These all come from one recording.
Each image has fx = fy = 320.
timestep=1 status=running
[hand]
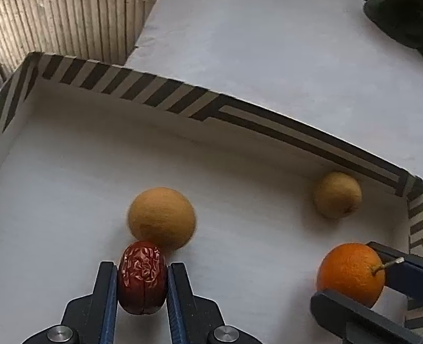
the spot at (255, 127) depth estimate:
15 centimetres
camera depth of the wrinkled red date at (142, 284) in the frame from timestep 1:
11 centimetres
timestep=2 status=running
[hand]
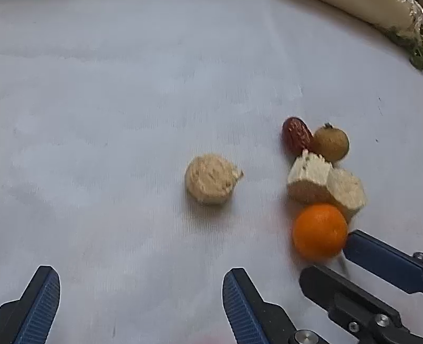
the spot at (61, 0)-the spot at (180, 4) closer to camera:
the spot at (61, 0)
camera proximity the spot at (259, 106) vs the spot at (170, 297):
the spot at (170, 297)
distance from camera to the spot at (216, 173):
16 centimetres
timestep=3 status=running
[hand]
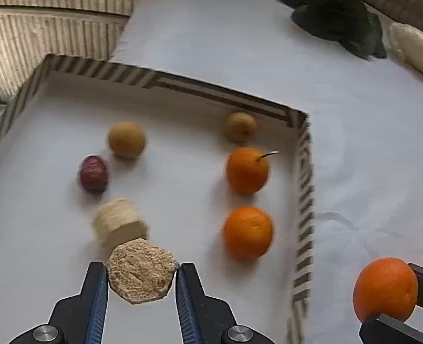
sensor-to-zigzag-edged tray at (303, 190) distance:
23 centimetres
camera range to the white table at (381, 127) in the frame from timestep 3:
33 centimetres
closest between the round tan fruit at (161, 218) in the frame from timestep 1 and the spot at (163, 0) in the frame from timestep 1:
the round tan fruit at (161, 218) in the frame from timestep 1
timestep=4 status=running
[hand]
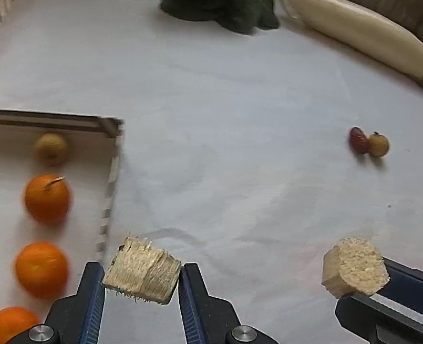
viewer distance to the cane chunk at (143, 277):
10 centimetres
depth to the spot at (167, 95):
29 centimetres
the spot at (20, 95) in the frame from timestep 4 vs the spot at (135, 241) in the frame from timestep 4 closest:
the spot at (135, 241) in the frame from timestep 4
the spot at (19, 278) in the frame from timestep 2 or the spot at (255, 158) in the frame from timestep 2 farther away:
the spot at (255, 158) in the frame from timestep 2
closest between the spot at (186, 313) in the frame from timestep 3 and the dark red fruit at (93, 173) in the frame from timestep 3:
the spot at (186, 313) in the frame from timestep 3
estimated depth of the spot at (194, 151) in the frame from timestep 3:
25 centimetres
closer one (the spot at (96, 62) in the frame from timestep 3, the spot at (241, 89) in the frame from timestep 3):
the spot at (96, 62) in the frame from timestep 3
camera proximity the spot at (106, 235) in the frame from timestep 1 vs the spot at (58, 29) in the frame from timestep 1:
the spot at (106, 235) in the frame from timestep 1
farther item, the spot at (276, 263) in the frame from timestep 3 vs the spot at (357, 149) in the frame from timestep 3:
the spot at (357, 149) in the frame from timestep 3
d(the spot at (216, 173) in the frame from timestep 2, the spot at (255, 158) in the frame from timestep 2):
4 centimetres
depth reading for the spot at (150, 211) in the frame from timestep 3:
21 centimetres
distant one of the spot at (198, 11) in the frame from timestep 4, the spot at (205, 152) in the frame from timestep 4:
the spot at (198, 11) in the frame from timestep 4
